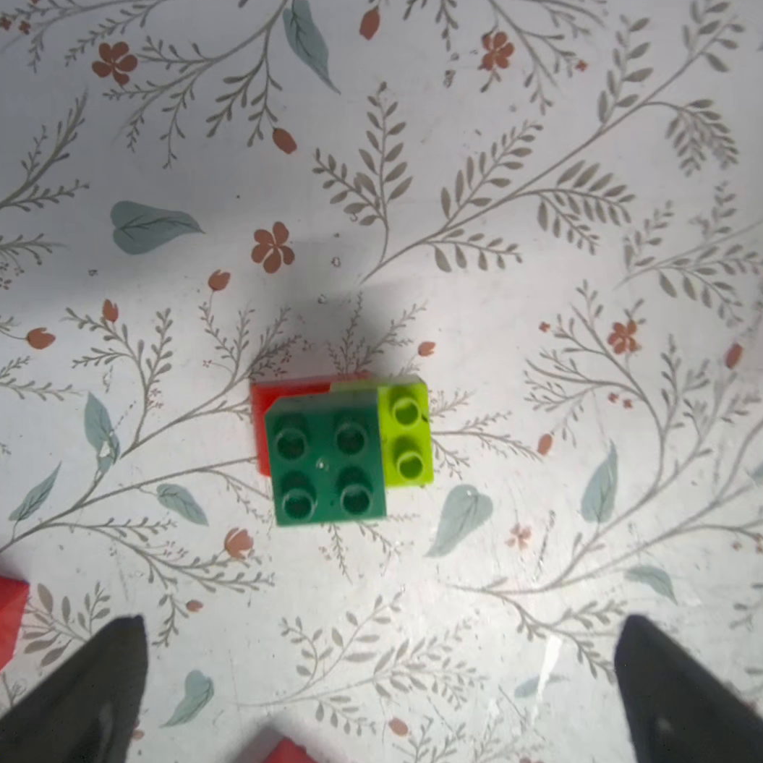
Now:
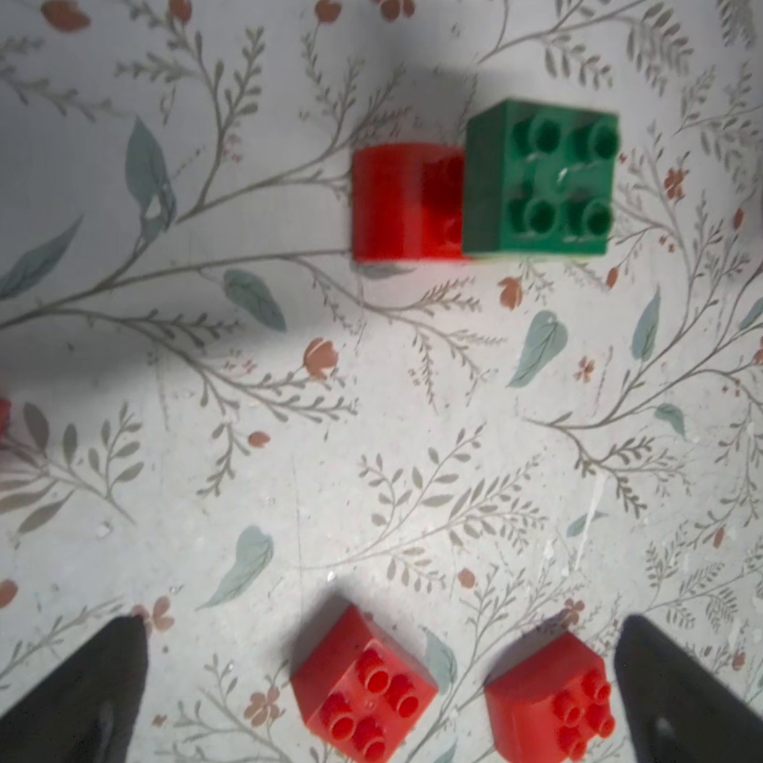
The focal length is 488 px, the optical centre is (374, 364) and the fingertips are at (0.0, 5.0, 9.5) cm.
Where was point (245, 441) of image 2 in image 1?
[184, 607]
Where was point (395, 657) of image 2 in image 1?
out of view
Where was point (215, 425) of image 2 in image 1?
[160, 596]
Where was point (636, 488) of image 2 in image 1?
[605, 653]
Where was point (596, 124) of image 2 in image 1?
[338, 428]
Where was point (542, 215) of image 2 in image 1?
[295, 506]
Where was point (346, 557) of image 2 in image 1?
[276, 699]
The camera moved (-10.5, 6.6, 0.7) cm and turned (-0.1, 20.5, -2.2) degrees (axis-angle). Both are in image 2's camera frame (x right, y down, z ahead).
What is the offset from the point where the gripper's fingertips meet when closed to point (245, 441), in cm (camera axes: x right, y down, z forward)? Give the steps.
In image 1: (184, 607)
Lens distortion: small
Without the rotation = (184, 607) rotated by (0.1, -20.5, 2.2) degrees = (-75, 654)
Disparity in x = -75 - 245 = -320 px
Pixels from centre = -75 - 374 = -449 px
Depth = (focal length · move right - pixels from centre · move ahead) / disparity = (488 · (-10.5) - (-449) · 0.7) / (-320) = (-5124 - (-314.3)) / (-320) = -4809.7 / (-320) = 15.0 cm
Right of the camera ≈ -4.0 cm
Down from the camera ≈ 2.2 cm
Offset = (right, down, depth) - fingertips = (-4.0, 2.2, 15.0) - (0.0, 5.0, 9.5) = (-4.0, -2.8, 5.5) cm
Between the fingers? no
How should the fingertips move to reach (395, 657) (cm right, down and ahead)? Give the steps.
In image 1: out of view, so can't triangulate
Depth by eye ≈ 16.0 cm
Right of the camera ≈ 0.7 cm
Down from the camera ≈ 9.0 cm
Offset = (right, down, depth) - fingertips = (0.7, 9.0, 16.0) - (0.0, 5.0, 9.5) = (0.7, 4.0, 6.5) cm
Between the fingers? no
